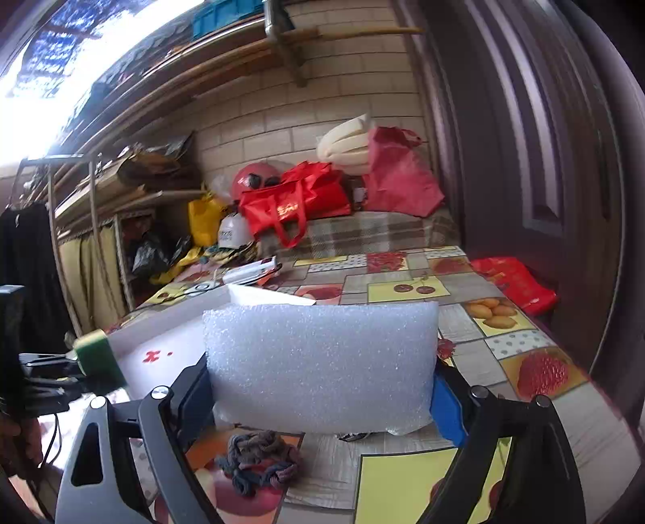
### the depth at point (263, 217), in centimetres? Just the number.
86.3

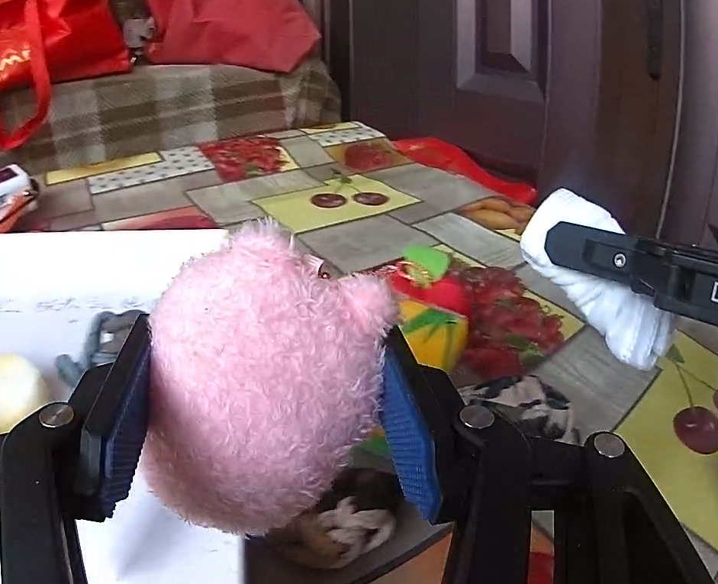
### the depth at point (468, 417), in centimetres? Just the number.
8.5

